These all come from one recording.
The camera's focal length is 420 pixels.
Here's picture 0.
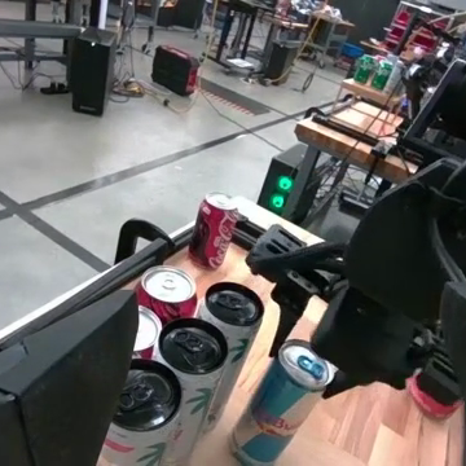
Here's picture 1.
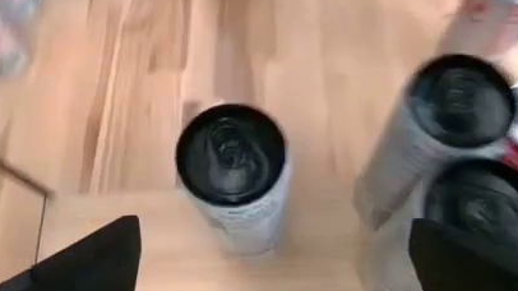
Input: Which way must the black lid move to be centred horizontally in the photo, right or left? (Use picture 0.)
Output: Right
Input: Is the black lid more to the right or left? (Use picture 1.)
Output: Right
